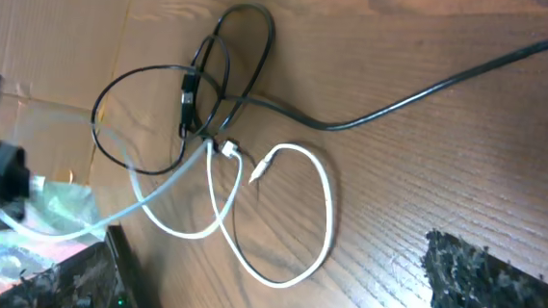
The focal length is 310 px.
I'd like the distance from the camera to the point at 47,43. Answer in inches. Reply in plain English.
It's roughly 27.0 inches from the lens.
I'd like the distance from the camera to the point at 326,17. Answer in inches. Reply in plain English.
It's roughly 9.5 inches from the lens.
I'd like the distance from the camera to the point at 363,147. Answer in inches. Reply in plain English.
It's roughly 7.9 inches from the lens.
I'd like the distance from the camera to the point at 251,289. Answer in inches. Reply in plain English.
It's roughly 10.3 inches from the lens.
